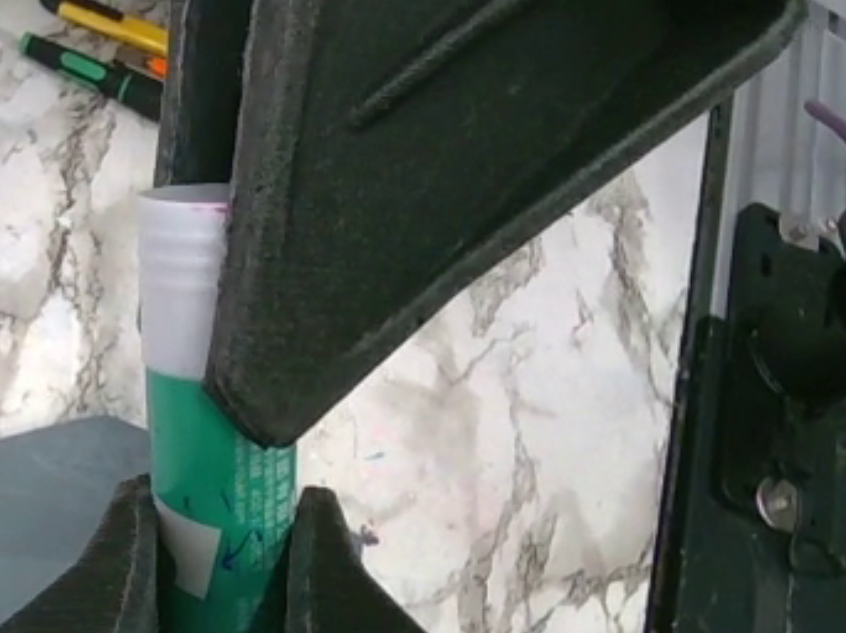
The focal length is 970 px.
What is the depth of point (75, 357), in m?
0.398
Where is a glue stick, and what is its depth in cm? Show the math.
Pixel: (221, 488)
Endpoints: (154, 487), (292, 480)
Apparent span = sqrt((292 - 154)^2 + (487 - 480)^2) = 138 px
True span: about 1.7 cm
Distance from the camera = focal length * true span / apparent span = 970 * 1.7 / 138 = 11.9 cm
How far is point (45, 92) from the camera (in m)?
0.440
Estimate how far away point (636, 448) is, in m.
0.481
